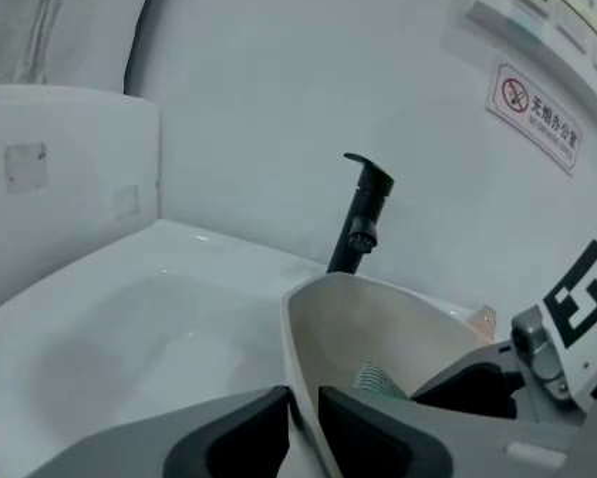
Q1. Compute the depth of the point at (152, 317) in camera coordinates. Tell me briefly.
A1. It's roughly 23.6 centimetres from the lens.

Q2. Depth reading at the point at (448, 310)? Tell me briefly.
A2. Maybe 34.9 centimetres.

Q3. Can you measure the point at (415, 265) to the point at (429, 234)? Tell me briefly.
A3. Just about 6.4 centimetres.

Q4. What's the z-distance of the point at (222, 232) from the camera? Tell me briefly.
A4. About 42.3 centimetres.

